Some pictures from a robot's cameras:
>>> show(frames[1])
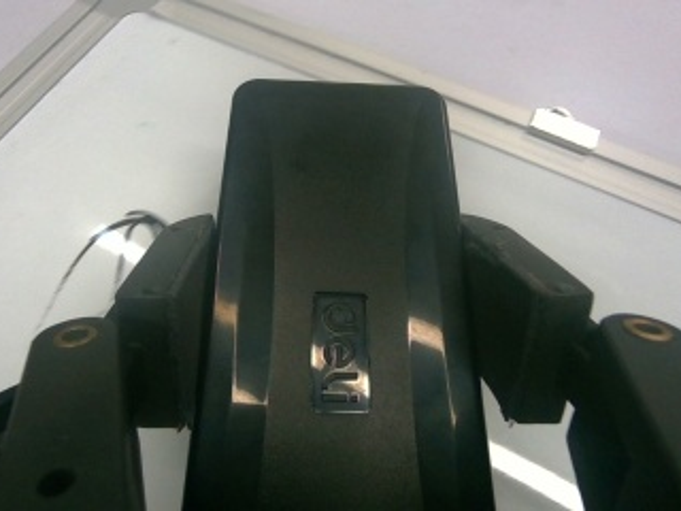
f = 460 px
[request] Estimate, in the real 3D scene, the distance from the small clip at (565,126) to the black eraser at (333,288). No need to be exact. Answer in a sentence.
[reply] The black eraser at (333,288) lies at a distance from the small clip at (565,126) of about 11 centimeters.
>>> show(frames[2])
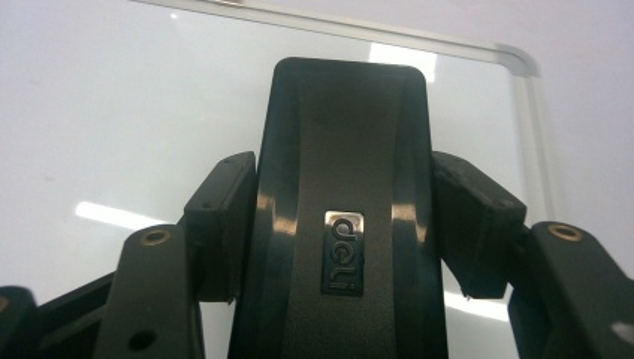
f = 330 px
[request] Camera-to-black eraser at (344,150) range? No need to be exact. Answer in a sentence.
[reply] The depth of the black eraser at (344,150) is 9 centimeters.
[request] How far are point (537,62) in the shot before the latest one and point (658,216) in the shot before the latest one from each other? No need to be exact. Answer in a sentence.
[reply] From point (537,62) in the shot before the latest one to point (658,216) in the shot before the latest one it is 7 centimeters.
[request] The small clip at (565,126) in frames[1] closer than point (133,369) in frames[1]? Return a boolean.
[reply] False
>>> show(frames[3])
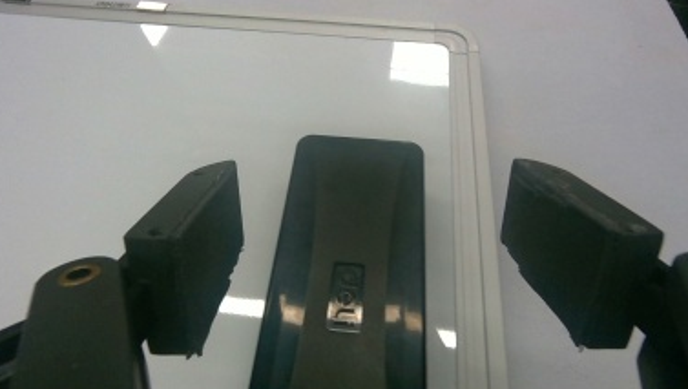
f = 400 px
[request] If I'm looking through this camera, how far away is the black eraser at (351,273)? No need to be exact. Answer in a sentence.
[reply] The distance between the lens and the black eraser at (351,273) is 13 centimeters.
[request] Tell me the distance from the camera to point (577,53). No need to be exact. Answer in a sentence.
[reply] Relative to the camera, point (577,53) sits at a depth of 25 centimeters.
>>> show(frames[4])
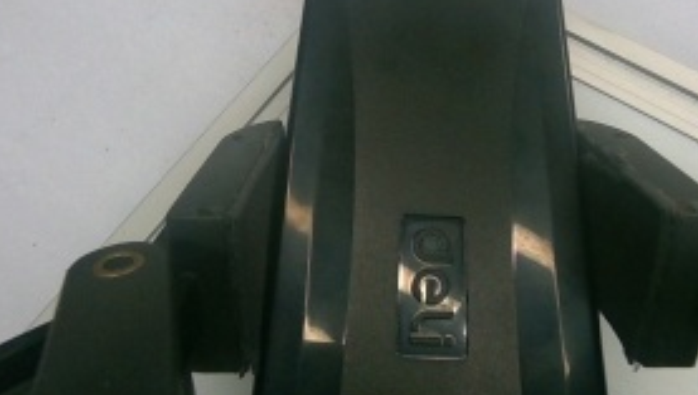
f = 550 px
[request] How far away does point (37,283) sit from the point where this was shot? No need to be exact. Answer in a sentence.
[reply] Seen from the camera, point (37,283) lies at a depth of 13 centimeters.
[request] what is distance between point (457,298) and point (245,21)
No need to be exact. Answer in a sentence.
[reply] Taking depth into account, point (457,298) and point (245,21) are 11 centimeters apart.
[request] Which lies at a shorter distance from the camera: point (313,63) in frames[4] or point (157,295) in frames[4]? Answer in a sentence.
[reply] Between point (157,295) in frames[4] and point (313,63) in frames[4], the nearer to the camera turns out to be point (157,295) in frames[4].
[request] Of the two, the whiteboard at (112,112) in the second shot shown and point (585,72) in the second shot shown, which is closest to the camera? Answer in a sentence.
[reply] Measured from the camera, the closer of the whiteboard at (112,112) in the second shot shown and point (585,72) in the second shot shown is the whiteboard at (112,112) in the second shot shown.
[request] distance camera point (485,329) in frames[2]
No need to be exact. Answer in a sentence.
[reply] In camera coordinates, point (485,329) in frames[2] has a depth of 14 centimeters.
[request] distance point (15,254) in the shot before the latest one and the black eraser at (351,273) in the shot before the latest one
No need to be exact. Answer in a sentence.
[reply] distance from point (15,254) in the shot before the latest one to the black eraser at (351,273) in the shot before the latest one is roughly 15 centimeters
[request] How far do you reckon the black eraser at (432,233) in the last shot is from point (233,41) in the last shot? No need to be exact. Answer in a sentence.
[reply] Taking depth into account, the black eraser at (432,233) in the last shot and point (233,41) in the last shot are 10 centimeters apart.
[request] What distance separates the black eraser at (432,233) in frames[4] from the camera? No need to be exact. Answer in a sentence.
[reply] The camera is separated from the black eraser at (432,233) in frames[4] by 8 centimeters.
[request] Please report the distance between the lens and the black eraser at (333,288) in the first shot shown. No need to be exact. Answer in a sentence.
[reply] Relative to the camera, the black eraser at (333,288) in the first shot shown sits at a depth of 8 centimeters.
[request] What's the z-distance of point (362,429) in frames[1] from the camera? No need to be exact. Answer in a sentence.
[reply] From where the picture was taken, point (362,429) in frames[1] is about 7 centimeters away.
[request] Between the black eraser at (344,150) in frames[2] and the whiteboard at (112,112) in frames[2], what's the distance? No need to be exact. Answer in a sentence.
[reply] The Euclidean distance from the black eraser at (344,150) in frames[2] to the whiteboard at (112,112) in frames[2] measures 16 centimeters.
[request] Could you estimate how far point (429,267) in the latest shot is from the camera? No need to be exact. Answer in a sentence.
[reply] In camera coordinates, point (429,267) in the latest shot has a depth of 8 centimeters.
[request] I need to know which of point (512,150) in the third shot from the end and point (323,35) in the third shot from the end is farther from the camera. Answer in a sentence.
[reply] Depth comparison of point (512,150) in the third shot from the end and point (323,35) in the third shot from the end: the farther is point (323,35) in the third shot from the end.
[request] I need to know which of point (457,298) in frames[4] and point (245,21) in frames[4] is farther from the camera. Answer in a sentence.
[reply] Of the two, point (457,298) in frames[4] and point (245,21) in frames[4], the farther is point (245,21) in frames[4].
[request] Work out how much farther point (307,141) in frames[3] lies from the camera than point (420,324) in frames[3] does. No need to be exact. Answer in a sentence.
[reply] How much farther point (307,141) in frames[3] is than point (420,324) in frames[3] from the camera: 4 centimeters.
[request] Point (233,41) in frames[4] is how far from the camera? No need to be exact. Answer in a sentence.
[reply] The range from the camera to point (233,41) in frames[4] is 15 centimeters.
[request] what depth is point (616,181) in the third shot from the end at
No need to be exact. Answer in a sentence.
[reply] In camera coordinates, point (616,181) in the third shot from the end has a depth of 18 centimeters.
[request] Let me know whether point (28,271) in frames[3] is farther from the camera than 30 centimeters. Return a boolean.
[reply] False
